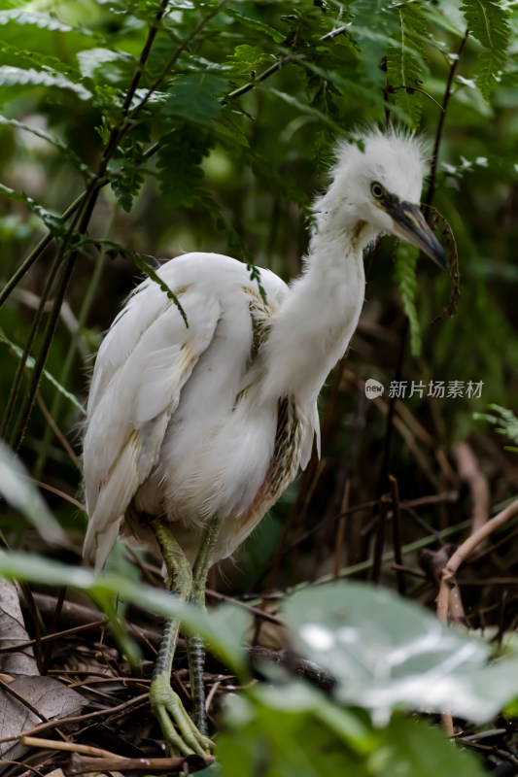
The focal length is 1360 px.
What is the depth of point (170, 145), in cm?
54.8
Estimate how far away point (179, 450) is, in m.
0.692
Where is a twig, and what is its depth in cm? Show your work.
Location: (428, 200)
Edges: (377, 491), (466, 29)
Size in the image = √((466 − 377)² + (491 − 29)²) = 470 px
Real size ≈ 26.0 cm
Depth = focal length × real size / size in the image = 1360 × 26.0 / 470 = 75.2 cm
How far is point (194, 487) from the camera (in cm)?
69.3
